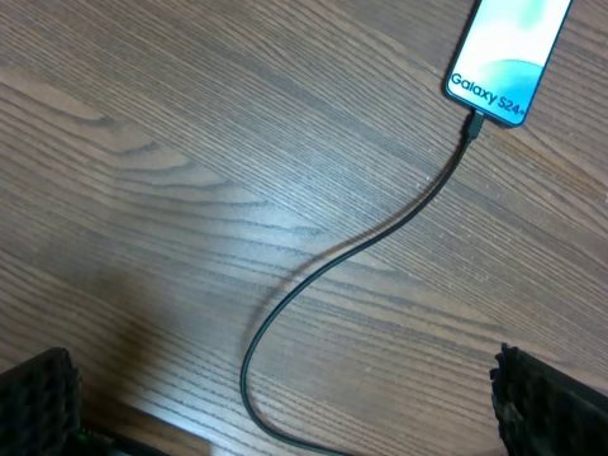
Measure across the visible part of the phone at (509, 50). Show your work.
Real span ≈ 7.2 cm
Opposite edges: (467, 34), (545, 65)
Span in the image = √((545 − 467)² + (65 − 34)²) = 84 px
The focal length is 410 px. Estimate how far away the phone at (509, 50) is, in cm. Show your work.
Depth = focal length × real span ÷ span in the image = 410 × 7.2 ÷ 84 = 35.1 cm
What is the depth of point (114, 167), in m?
0.303
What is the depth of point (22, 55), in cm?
29.4
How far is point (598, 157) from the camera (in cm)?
35.8
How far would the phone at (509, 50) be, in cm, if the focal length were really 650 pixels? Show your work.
Depth = focal length × real span ÷ span in the image = 650 × 7.2 ÷ 84 = 55.7 cm
